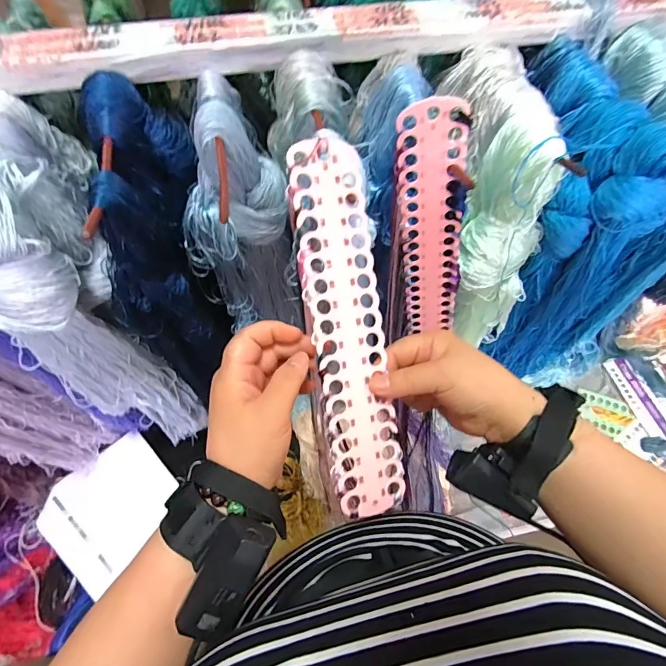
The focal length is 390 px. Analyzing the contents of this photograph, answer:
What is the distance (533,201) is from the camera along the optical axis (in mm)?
402

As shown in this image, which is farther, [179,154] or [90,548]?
[90,548]

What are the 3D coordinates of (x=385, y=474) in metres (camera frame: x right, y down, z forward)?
(0.043, 0.117, 0.321)

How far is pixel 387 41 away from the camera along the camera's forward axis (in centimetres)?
43.5

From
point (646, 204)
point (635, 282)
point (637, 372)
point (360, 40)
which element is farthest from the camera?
point (637, 372)

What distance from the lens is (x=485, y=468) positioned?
30.1 cm

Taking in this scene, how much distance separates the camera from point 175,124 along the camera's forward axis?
0.445 m

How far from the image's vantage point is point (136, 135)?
1.339 feet

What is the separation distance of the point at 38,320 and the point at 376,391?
32.0 cm

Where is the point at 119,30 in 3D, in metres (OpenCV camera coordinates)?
(-0.212, -0.298, 0.407)

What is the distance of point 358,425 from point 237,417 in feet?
0.317

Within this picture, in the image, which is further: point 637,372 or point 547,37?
point 637,372

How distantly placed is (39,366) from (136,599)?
13.90 inches

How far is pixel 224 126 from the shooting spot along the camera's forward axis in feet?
1.248

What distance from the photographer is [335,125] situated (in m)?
0.428

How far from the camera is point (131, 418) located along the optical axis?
2.385 feet

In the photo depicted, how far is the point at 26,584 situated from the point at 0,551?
7.3 cm

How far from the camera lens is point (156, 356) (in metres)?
0.556

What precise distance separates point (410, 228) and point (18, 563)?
84.8 cm

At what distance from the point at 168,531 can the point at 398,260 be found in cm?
33.5

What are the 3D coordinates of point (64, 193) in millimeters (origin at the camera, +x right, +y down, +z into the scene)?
(-258, -134, 392)

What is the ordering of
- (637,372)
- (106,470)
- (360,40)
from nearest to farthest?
(360,40) → (106,470) → (637,372)

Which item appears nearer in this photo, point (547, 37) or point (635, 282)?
point (547, 37)
